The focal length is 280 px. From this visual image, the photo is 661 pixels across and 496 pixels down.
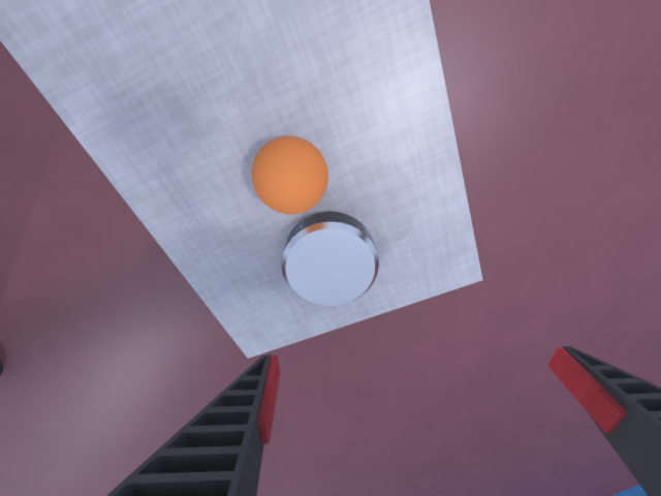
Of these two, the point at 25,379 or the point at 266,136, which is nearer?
the point at 266,136

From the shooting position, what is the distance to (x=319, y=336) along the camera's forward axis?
32.0 cm

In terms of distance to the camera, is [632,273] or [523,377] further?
[523,377]

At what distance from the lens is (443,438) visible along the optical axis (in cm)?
41.9

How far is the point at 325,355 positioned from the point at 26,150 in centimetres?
33.6

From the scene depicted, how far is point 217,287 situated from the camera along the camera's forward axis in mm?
284

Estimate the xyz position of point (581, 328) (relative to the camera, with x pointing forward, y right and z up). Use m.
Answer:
(0.325, 0.296, -0.094)

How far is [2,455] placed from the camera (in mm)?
406

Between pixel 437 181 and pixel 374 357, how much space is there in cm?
21.7

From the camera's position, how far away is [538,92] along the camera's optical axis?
214mm

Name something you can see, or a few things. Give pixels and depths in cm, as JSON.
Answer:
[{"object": "ball", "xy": [289, 175], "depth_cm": 18.0}, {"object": "can", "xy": [329, 259], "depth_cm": 23.3}]

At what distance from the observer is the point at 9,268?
26.9cm

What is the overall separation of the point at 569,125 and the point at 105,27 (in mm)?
353

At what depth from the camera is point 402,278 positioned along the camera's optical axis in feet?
0.936

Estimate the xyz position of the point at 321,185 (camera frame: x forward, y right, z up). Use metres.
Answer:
(0.195, -0.006, 0.044)

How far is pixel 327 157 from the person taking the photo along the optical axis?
230 mm

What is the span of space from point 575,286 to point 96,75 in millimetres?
474

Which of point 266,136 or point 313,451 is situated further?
point 313,451
